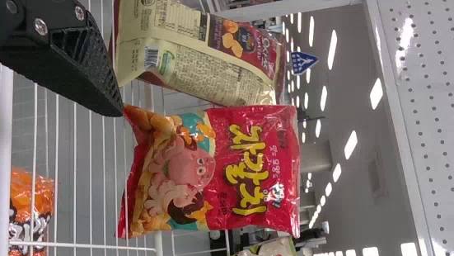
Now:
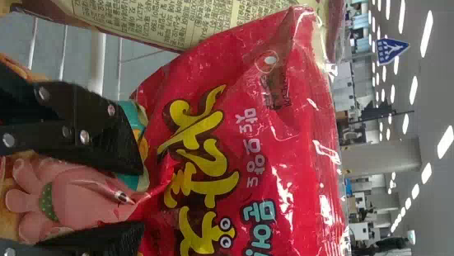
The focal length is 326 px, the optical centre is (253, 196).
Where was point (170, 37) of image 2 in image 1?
[209, 95]
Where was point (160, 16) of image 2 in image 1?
[207, 87]
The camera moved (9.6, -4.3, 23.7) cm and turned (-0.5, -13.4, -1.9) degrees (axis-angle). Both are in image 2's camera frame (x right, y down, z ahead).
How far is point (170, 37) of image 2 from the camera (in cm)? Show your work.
Match in image 1: (209, 95)
Lens distortion: small
Without the rotation = (209, 95) rotated by (0.5, 13.4, 1.9) degrees = (289, 92)
Disparity in x = 289 - 170 = 119 px
Pixels from centre = 289 - 253 = 36 px
Depth = (focal length * move right - pixels from centre * move ahead) / disparity = (326 * 9.6 - 36 * 23.7) / 119 = (3129.6 - 853.2) / 119 = 2276.4 / 119 = 19.1 cm
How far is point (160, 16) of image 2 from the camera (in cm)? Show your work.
Match in image 1: (207, 87)
Lens distortion: small
Without the rotation = (207, 87) rotated by (0.5, 13.4, 1.9) degrees = (287, 84)
Disparity in x = 287 - 160 = 127 px
Pixels from centre = 287 - 253 = 34 px
Depth = (focal length * move right - pixels from centre * move ahead) / disparity = (326 * 9.6 - 34 * 23.7) / 127 = (3129.6 - 805.8) / 127 = 2323.8 / 127 = 18.3 cm
